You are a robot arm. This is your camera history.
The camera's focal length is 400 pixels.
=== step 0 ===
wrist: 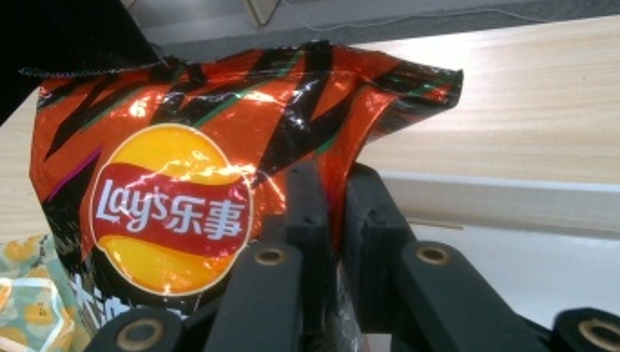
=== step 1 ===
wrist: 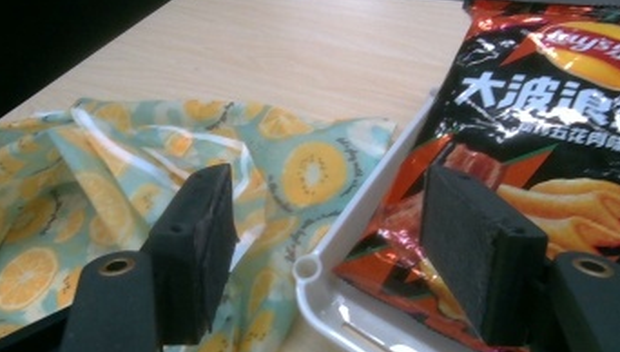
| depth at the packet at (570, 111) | 0.2 m |
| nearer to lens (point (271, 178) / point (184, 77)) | point (271, 178) |
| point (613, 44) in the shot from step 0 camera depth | 0.3 m |
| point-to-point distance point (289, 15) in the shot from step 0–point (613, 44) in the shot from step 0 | 1.6 m |
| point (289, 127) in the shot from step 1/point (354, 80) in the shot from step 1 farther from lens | point (354, 80) in the shot from step 1 |
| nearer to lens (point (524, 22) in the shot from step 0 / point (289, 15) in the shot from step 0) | point (524, 22) in the shot from step 0 |
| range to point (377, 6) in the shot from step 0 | 1.6 m |
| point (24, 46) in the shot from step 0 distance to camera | 1.2 m |
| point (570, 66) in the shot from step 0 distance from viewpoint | 0.3 m |
